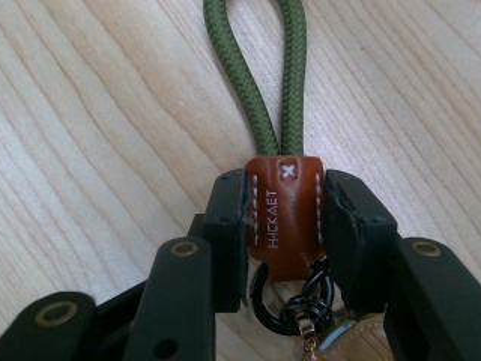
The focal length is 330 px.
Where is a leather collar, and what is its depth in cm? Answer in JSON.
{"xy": [283, 215], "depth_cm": 8.6}
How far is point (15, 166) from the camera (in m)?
0.11
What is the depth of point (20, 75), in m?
0.11
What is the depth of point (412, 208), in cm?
11.3
